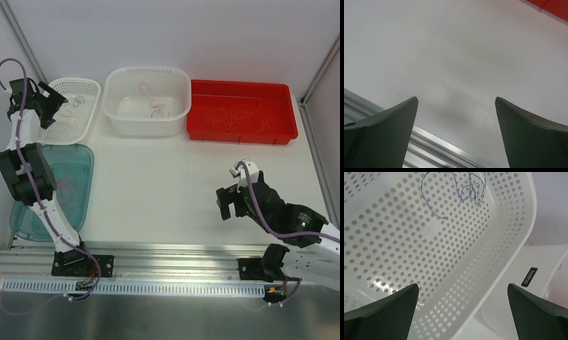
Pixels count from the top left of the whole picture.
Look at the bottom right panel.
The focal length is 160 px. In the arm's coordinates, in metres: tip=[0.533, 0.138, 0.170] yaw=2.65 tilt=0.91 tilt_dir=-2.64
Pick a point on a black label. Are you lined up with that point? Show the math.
Black label: at (529, 276)
Going straight down, the gripper lands at: (414, 267)
Offset right in the image ≈ 0.194 m
Offset up in the image ≈ -0.023 m
Image right, in the arm's axes = (cos(yaw), sin(yaw)) = (cos(2.65), sin(2.65)) = (-0.882, 0.472)
Image up, in the arm's axes = (-sin(yaw), cos(yaw)) = (-0.472, -0.882)
Move = offset right · image right + offset up · image up = 0.194 · (-0.882, 0.472) + (-0.023) · (-0.472, -0.882) = (-0.160, 0.112) m
Target = tip + move = (0.533, 0.138) + (-0.160, 0.112) = (0.373, 0.250) m
Length of the move = √((-0.160)² + 0.112²) = 0.195 m
Lined up (within 0.02 m)? 0.195 ≥ 0.02, so no
